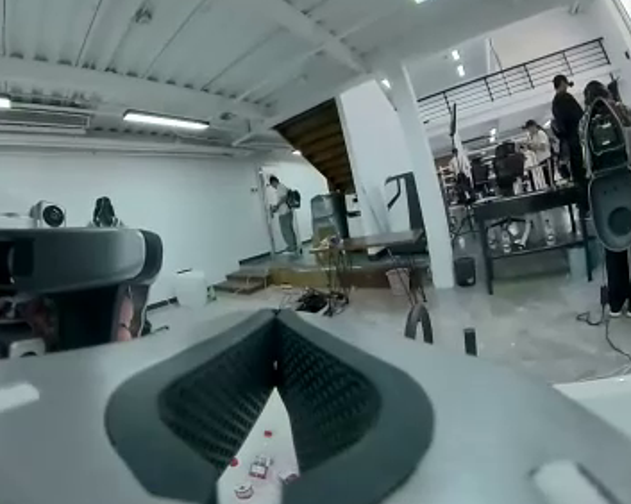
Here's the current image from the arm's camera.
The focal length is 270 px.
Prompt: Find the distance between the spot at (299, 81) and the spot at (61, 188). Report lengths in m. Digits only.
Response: 3.829

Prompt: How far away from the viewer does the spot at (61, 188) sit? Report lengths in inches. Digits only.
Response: 111.8

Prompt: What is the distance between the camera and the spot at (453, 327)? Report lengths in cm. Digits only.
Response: 219.3

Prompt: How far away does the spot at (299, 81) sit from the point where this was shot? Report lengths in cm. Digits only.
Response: 324.1

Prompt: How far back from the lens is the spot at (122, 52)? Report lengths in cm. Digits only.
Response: 168.7

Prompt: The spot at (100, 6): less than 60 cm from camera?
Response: no

